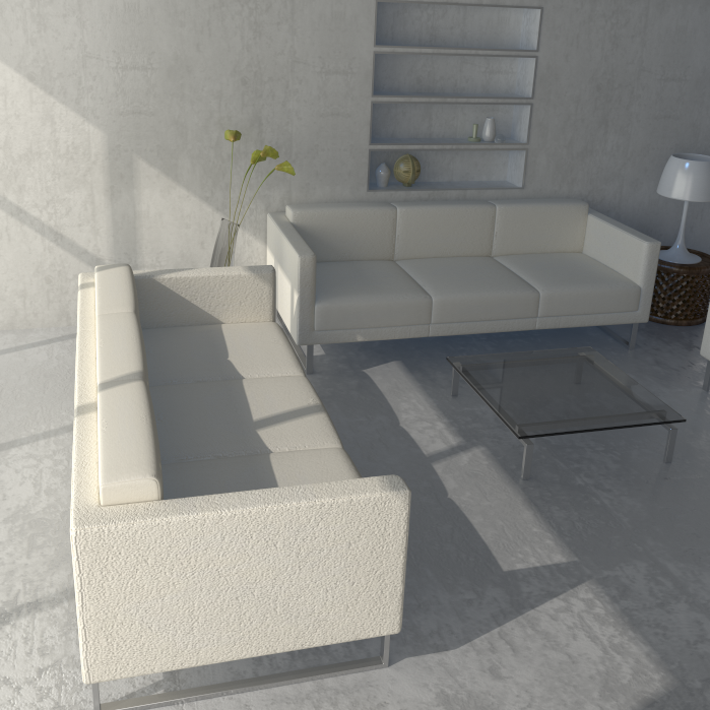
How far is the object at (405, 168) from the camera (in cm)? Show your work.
Edges: (408, 154), (408, 187)
Actual span ≈ 18.4 cm
Span in the image = 187 - 154 = 33 px
Focal length ≈ 900 px
Depth = focal length * actual span / span in the image = 900 * 18.4 / 33 = 501.8 cm
